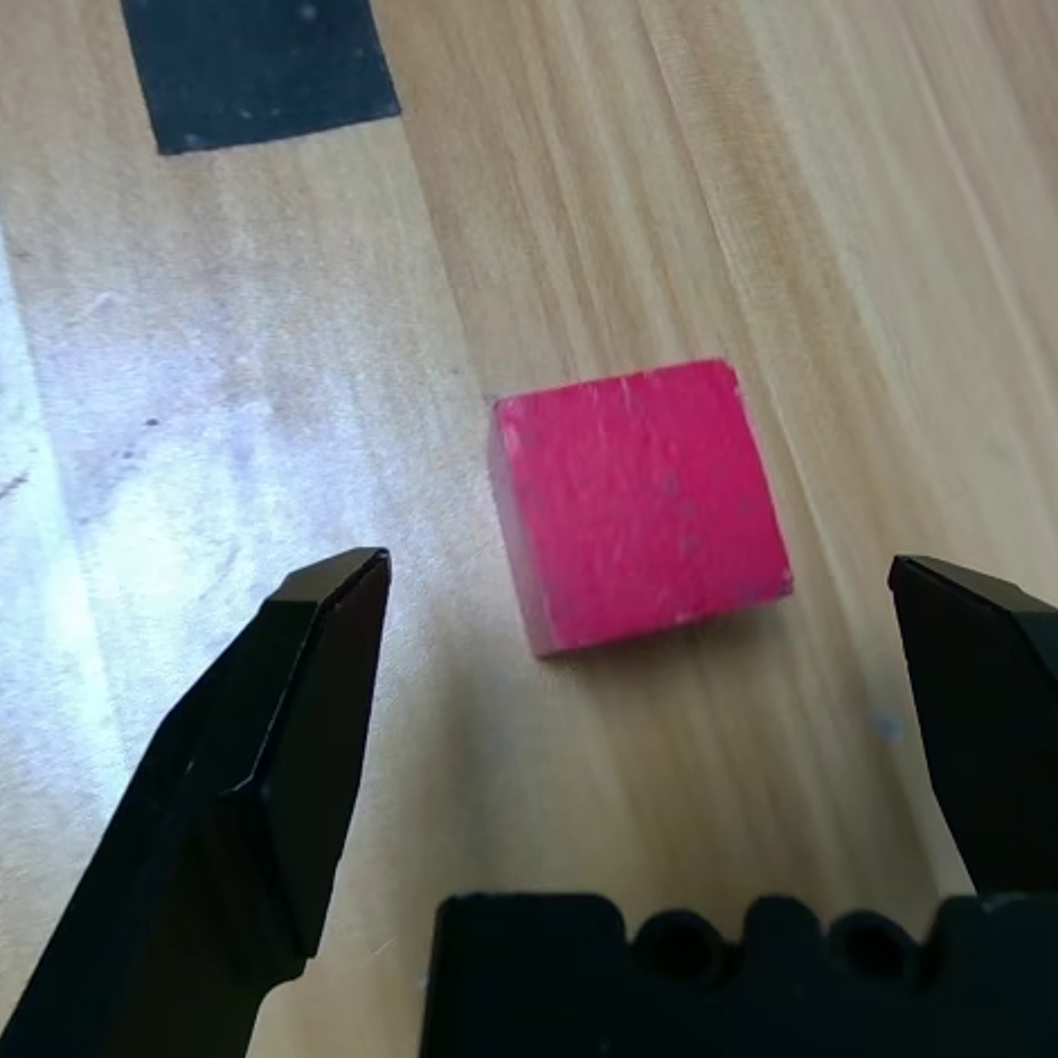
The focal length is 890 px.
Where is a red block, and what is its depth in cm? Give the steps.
Location: (631, 489)
Edges: (605, 379), (665, 626)
Apparent span = √((665 − 605)² + (626 − 379)²) = 254 px
Real span ≈ 3.9 cm
Distance = focal length × real span ÷ apparent span = 890 × 3.9 ÷ 254 = 13.7 cm
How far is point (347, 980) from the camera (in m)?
0.156
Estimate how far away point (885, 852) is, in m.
0.172
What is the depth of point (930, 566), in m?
0.121
